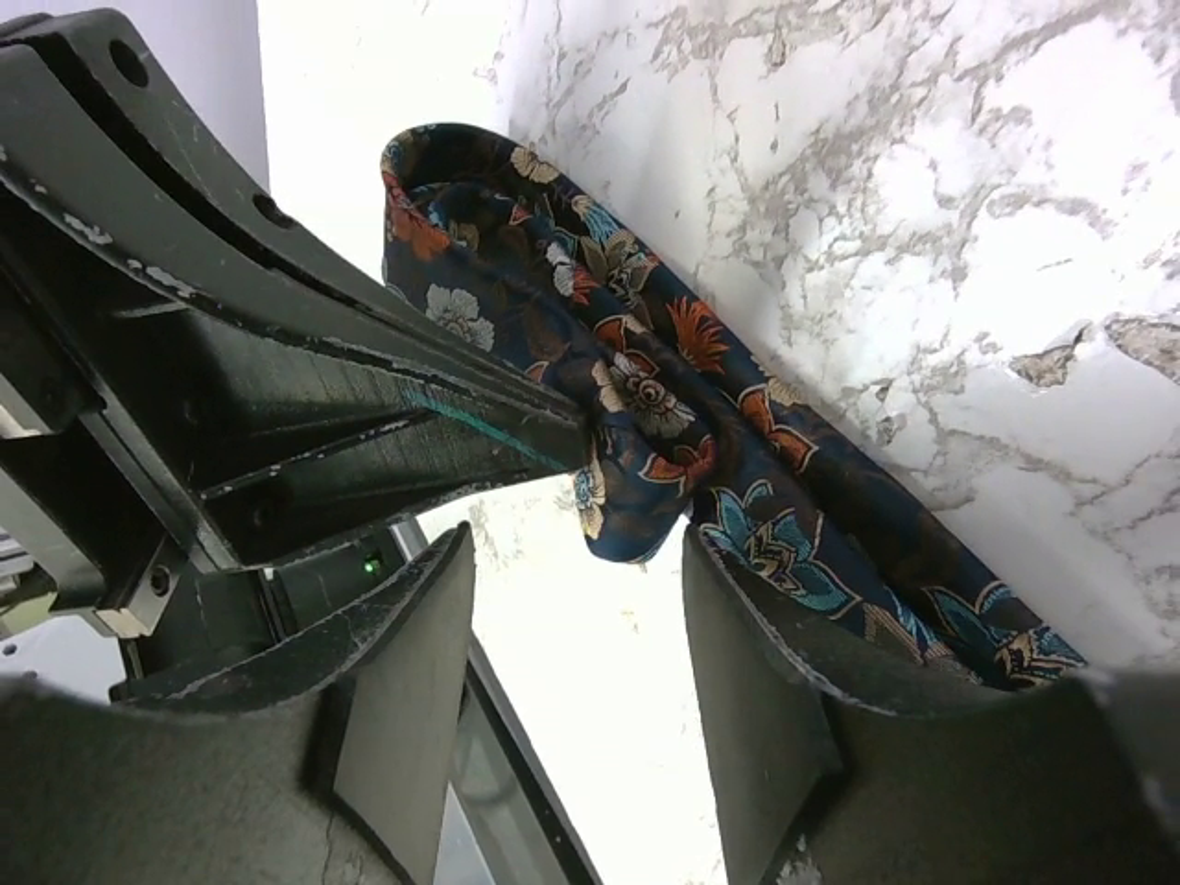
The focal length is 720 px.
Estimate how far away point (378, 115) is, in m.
0.302
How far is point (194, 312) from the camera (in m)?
0.128
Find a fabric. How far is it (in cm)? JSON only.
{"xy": [519, 235], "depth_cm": 20.1}
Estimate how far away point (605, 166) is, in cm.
18.4
